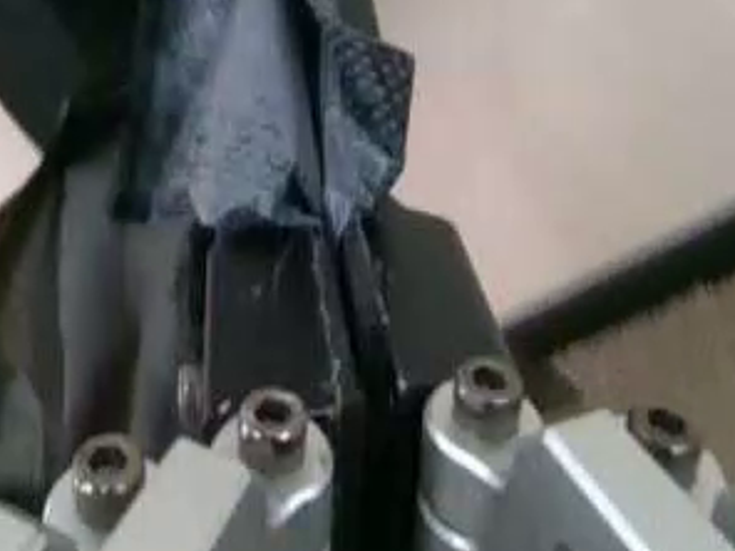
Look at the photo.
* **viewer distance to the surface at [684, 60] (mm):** 562
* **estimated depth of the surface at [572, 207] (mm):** 640
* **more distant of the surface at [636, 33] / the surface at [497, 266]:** surface at [497, 266]
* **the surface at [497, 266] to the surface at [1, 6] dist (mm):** 413
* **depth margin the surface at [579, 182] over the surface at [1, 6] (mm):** 191
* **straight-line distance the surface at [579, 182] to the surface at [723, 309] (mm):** 140
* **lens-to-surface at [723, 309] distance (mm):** 669
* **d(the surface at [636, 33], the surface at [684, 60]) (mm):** 38
